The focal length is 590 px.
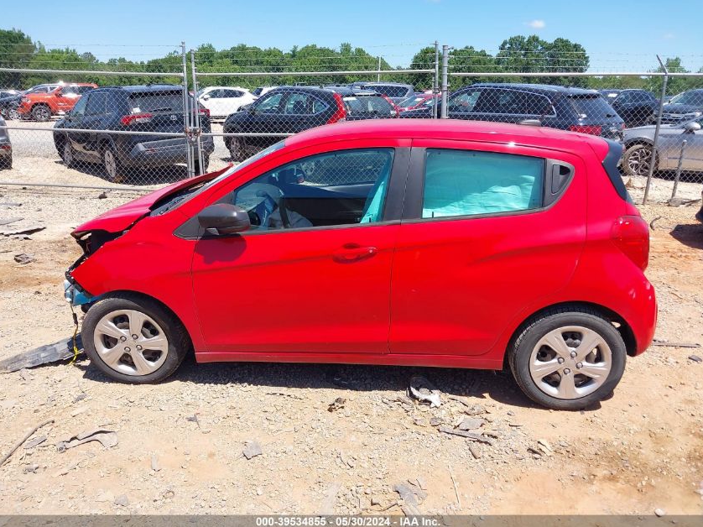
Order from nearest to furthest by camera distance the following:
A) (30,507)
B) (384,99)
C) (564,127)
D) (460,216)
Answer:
(30,507) → (460,216) → (564,127) → (384,99)

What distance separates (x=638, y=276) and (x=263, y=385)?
2.55 m

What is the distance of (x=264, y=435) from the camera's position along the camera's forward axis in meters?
3.61

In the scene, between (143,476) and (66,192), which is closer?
(143,476)

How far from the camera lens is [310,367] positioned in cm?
439

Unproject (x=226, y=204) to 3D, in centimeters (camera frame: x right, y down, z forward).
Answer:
(-79, -37, 375)

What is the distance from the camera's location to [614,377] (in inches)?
145

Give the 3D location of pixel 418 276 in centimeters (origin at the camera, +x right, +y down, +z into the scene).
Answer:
(41, 8, 363)

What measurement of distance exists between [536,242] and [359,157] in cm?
124

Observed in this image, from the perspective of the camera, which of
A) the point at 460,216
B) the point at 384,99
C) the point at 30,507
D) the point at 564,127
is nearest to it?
the point at 30,507

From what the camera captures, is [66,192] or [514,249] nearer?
[514,249]

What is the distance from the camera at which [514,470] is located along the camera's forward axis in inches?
131

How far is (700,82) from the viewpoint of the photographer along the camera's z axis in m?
21.0

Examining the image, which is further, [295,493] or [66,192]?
[66,192]

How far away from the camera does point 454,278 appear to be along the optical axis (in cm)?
362

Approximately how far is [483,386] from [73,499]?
8.61 ft

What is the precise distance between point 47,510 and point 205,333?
1.35m

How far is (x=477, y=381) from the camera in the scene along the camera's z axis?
4190mm

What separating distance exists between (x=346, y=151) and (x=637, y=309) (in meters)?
2.04

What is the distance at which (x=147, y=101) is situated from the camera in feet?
35.5

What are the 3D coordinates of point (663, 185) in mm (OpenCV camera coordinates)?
(6072, -1524, 11505)

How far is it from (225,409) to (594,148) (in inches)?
113

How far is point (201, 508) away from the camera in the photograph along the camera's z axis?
3.04m
